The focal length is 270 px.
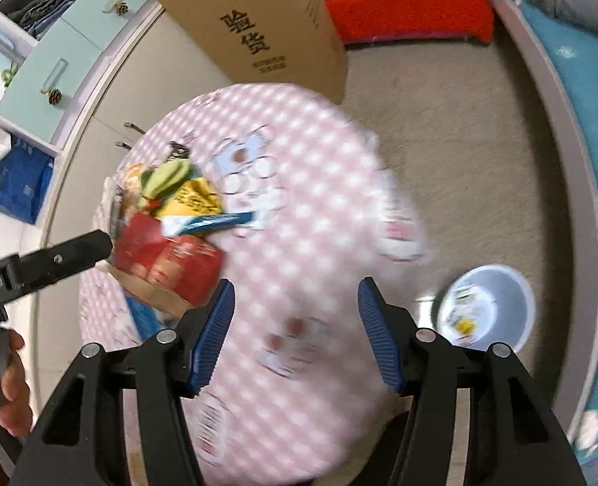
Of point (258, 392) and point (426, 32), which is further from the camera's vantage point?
point (426, 32)

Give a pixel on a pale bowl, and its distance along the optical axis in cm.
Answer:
[489, 305], 67.8 cm

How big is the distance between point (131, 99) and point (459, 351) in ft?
3.105

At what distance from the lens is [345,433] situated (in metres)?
0.182

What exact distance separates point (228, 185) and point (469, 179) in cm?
86.6

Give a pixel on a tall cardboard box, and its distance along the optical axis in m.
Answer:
[264,14], 0.665 m

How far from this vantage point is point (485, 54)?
2.716ft

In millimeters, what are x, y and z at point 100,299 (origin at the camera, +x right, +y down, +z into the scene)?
(-334, 105, 365)

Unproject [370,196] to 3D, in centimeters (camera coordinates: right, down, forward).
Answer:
(6.0, -3.8, 21.9)

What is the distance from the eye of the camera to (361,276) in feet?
0.683

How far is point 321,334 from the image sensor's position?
0.693 feet

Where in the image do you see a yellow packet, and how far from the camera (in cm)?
[196,199], 25.6 cm

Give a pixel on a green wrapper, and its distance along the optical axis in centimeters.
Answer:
(165, 177), 28.0 centimeters

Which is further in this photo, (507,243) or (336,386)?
(507,243)

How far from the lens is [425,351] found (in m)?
0.070

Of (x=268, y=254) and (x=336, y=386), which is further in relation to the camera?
(x=268, y=254)

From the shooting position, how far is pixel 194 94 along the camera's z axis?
2.894 feet

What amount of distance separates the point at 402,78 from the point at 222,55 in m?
0.790

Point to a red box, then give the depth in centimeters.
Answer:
(172, 265), 22.9 centimeters

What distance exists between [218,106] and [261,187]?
169mm

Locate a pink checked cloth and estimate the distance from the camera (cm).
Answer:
(317, 384), 20.2 cm

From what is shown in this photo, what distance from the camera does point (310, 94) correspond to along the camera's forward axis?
283 mm

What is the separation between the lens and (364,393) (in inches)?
7.30
